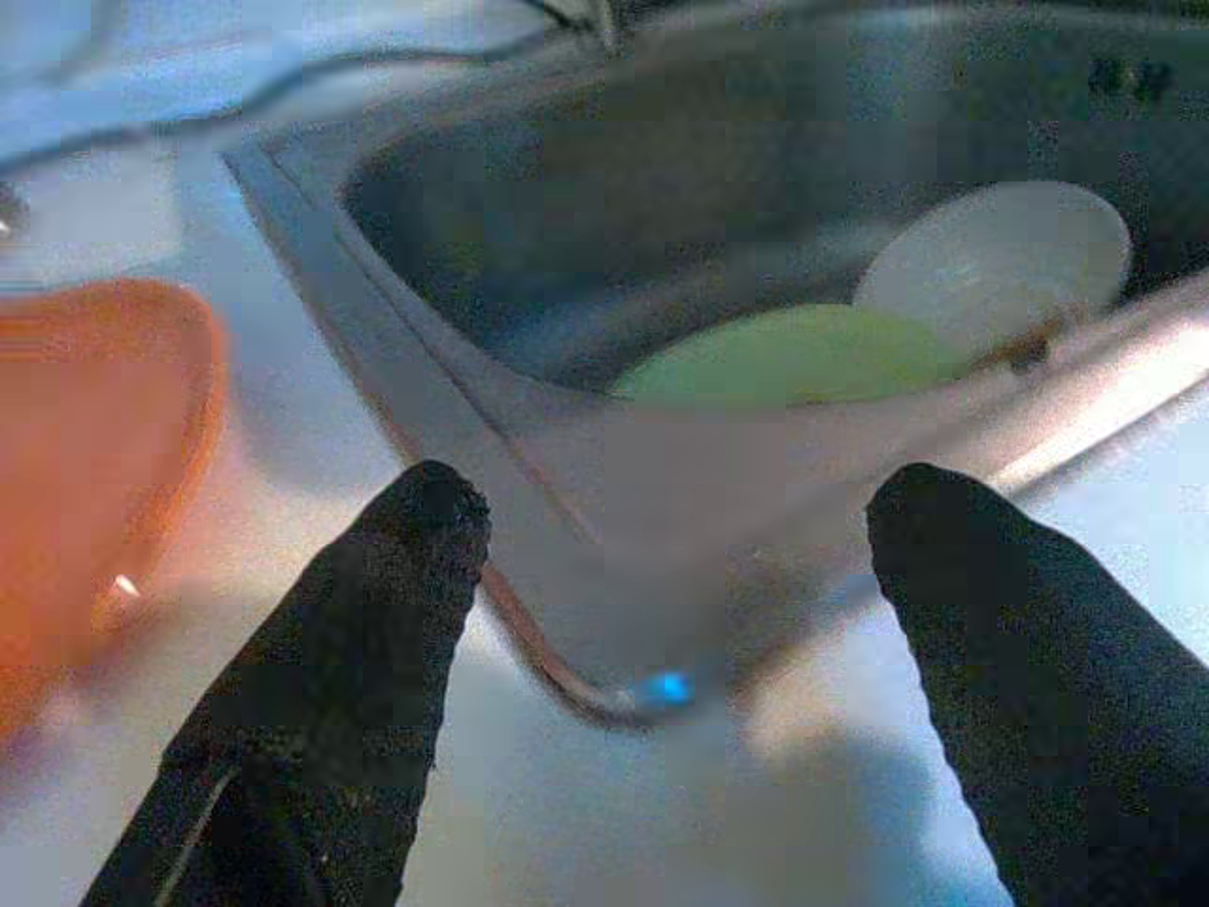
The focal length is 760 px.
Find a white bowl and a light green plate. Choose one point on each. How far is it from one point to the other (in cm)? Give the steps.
White bowl: pixel (1002, 265), depth: about 50.2 cm
Light green plate: pixel (794, 358), depth: about 48.2 cm
Gap across the image: about 15.8 cm
Depth gap = 50.2 - 48.2 = 2.0 cm
Total distance = sqrt(gap across the image^2 + depth gap^2) = sqrt(15.8^2 + 2.0^2) = 15.9 cm
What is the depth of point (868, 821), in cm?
11.4
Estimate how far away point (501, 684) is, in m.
0.137
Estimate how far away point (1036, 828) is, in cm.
6.5
